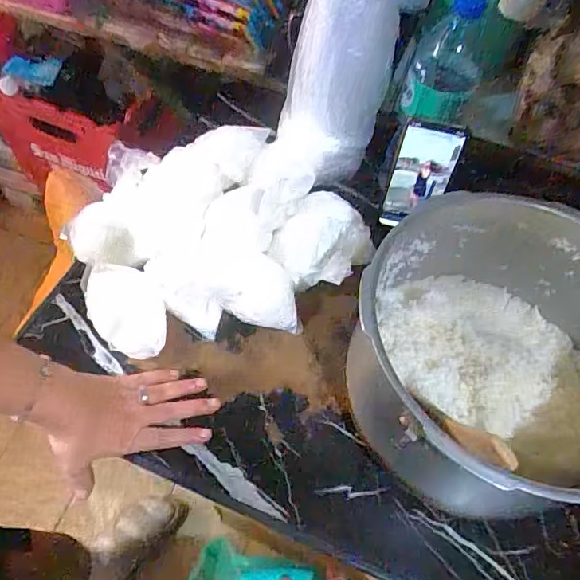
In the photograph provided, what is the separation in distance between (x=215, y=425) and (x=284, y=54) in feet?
1.646

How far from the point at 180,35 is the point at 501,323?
584 millimetres

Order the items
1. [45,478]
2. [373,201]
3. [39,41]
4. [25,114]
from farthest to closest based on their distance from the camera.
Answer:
[45,478], [25,114], [39,41], [373,201]

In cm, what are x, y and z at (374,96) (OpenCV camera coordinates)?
(9.5, -21.7, 54.4)

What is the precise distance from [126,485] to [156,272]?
665 millimetres

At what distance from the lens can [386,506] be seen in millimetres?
477

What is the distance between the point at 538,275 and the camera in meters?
0.518

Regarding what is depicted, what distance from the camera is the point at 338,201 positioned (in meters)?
0.606

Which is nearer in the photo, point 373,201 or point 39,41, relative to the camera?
point 373,201

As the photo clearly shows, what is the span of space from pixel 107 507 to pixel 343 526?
696 mm

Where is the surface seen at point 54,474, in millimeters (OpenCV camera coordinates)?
(-509, 399, 1053)

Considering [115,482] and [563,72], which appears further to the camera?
[115,482]

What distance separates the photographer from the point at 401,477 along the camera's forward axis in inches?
18.90

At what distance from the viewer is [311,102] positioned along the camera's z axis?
0.574 meters

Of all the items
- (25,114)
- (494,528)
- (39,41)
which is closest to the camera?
(494,528)

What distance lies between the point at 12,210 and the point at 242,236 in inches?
37.98

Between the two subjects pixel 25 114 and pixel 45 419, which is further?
pixel 25 114

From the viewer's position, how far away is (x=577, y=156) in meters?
0.630

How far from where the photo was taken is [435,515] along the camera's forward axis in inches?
18.48

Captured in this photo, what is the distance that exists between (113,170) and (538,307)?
0.516 meters

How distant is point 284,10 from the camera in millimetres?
627

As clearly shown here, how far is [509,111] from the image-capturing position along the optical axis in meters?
0.632

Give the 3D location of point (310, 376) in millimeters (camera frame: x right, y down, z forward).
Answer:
(22, 95, 533)
